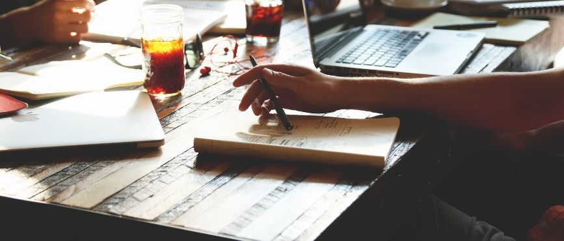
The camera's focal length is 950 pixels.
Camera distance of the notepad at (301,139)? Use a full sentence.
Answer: As far as I can tell, the notepad at (301,139) is 1.12 m from the camera.
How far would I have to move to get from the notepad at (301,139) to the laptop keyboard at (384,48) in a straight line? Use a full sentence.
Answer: The direct distance between the notepad at (301,139) and the laptop keyboard at (384,48) works out to 0.44 m.
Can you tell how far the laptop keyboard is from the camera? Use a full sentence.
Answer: In this image, the depth of the laptop keyboard is roughly 1.51 m.
